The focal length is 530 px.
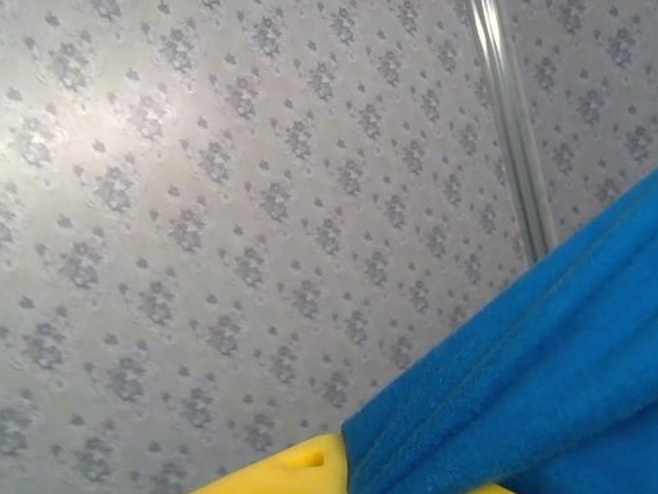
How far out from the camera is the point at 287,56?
2.210 feet

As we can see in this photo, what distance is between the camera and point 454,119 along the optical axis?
814 millimetres

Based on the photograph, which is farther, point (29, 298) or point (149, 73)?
point (149, 73)

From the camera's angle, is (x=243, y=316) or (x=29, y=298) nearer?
(x=29, y=298)

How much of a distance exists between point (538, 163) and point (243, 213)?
49.6 cm

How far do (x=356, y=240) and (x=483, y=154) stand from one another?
11.04 inches

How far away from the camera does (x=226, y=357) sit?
2.038ft

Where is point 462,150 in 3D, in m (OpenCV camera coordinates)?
(0.207, -0.149, 0.821)

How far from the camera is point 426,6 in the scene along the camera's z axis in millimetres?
790

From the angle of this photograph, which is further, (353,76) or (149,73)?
(353,76)

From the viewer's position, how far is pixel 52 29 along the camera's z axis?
542mm

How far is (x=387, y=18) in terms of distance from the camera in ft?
2.476

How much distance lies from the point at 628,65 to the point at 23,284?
76.4 cm

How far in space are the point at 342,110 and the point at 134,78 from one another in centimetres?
26.3

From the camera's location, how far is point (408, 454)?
0.071m

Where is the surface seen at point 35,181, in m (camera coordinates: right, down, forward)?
(-0.289, -0.064, 0.530)

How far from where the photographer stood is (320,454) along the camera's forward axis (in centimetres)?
8.1
